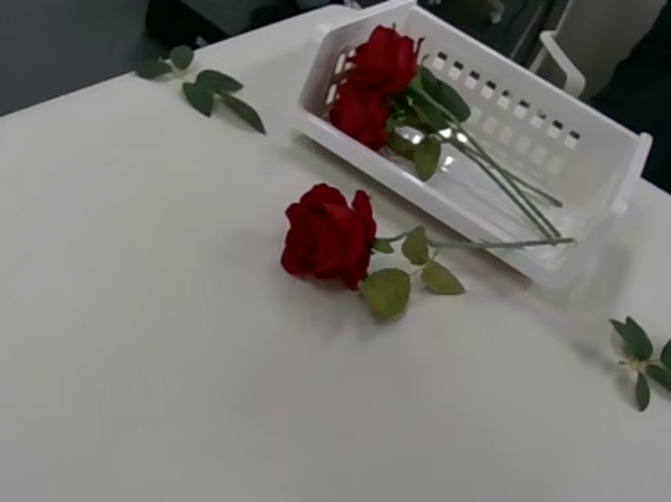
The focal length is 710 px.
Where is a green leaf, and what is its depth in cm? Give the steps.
Pixel: (387, 294)
Opposite edges: (386, 270), (386, 319)
Span in pixels = 319 − 270 = 49 px
Physical span ≈ 4.5 cm
Depth = focal length × physical span / span in pixels = 710 × 4.5 / 49 = 65.2 cm
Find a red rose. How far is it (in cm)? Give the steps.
Pixel: (324, 234)
Opposite edges: (320, 279), (337, 189)
Span in pixels = √((337 − 320)² + (279 − 189)²) = 92 px
Physical span ≈ 8.1 cm
Depth = focal length × physical span / span in pixels = 710 × 8.1 / 92 = 62.5 cm
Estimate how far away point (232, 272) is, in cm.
59.8
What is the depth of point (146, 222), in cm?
60.3
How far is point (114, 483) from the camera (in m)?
0.425
